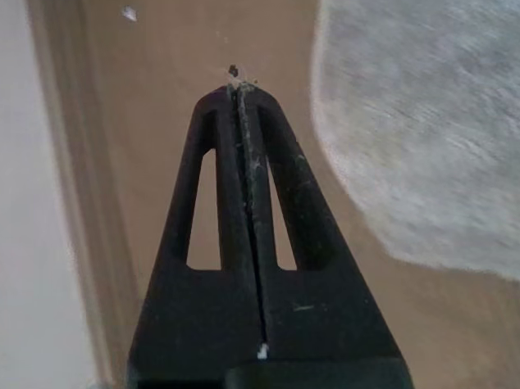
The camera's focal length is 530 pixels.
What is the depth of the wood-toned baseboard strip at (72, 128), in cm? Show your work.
Real size ≈ 6.1 cm
Endpoints: (53, 132), (102, 124)
Size in the image = sqrt((102 - 53)^2 + (132 - 124)^2) = 50 px
Distance = focal length * real size / size in the image = 530 * 6.1 / 50 = 64.7 cm
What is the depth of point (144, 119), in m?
0.63
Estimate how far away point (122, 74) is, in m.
0.66
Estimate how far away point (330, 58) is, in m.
0.37
